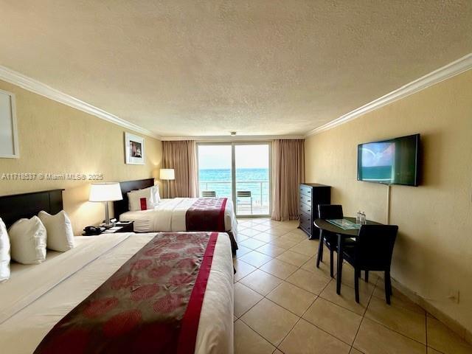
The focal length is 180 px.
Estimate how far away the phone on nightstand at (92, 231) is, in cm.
235.9
